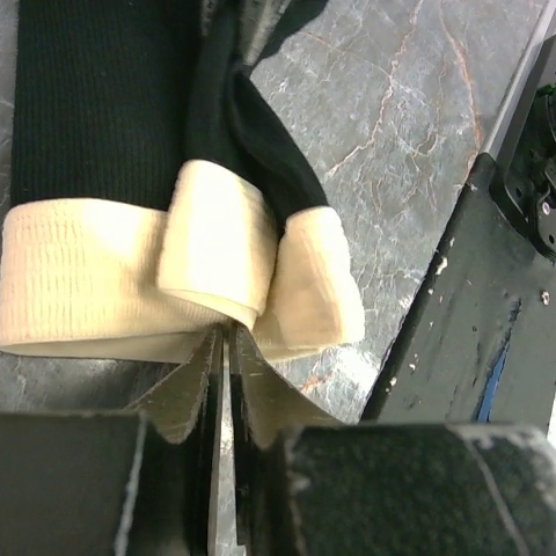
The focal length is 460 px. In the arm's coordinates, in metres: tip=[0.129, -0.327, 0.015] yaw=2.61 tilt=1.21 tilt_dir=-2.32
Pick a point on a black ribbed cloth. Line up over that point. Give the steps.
Black ribbed cloth: pixel (104, 66)
Spot straight below the gripper: (226, 336)
Error right in the image ≈ -0.051 m
Error up in the image ≈ 0.069 m
Image right, in the arm's axes = (cos(yaw), sin(yaw)) = (cos(2.61), sin(2.61)) = (-0.862, 0.507)
Image up, in the arm's axes = (-sin(yaw), cos(yaw)) = (-0.507, -0.862)
Move = error right × image right + error up × image up = -0.051 × (-0.862, 0.507) + 0.069 × (-0.507, -0.862) = (0.009, -0.085) m
Goal = tip + move = (0.129, -0.327) + (0.009, -0.085) = (0.138, -0.412) m
Length of the move = √(0.009² + (-0.085)²) = 0.085 m
Lined up already (within 0.02 m)? 0.085 ≥ 0.02, so no
